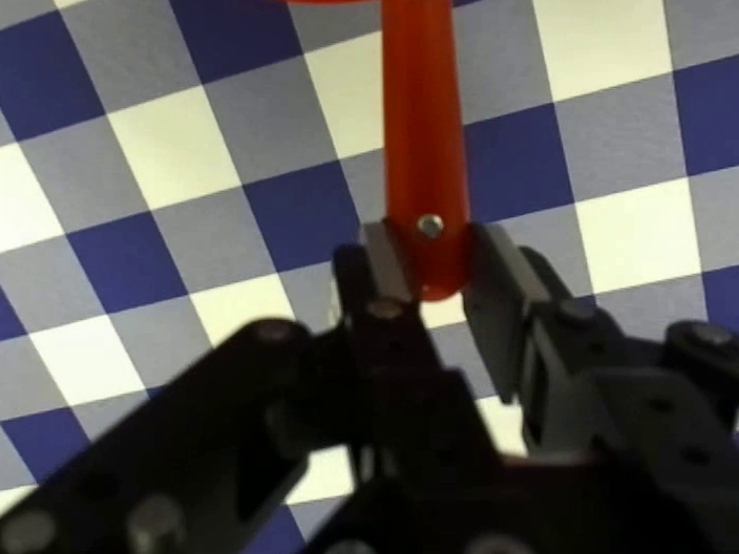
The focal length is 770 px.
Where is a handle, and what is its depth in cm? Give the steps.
Location: (421, 99)
Opposite edges: (383, 100), (459, 96)
Apparent span = √((459 − 383)² + (100 − 96)²) = 76 px
Actual span ≈ 1.6 cm
Distance = focal length × actual span / apparent span = 770 × 1.6 / 76 = 16.2 cm
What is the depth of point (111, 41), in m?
0.287
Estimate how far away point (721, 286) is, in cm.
30.4
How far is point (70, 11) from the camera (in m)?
0.284
